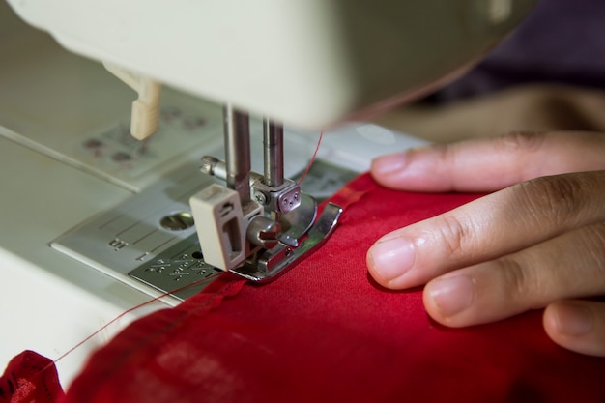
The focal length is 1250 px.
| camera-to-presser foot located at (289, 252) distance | 32 cm |
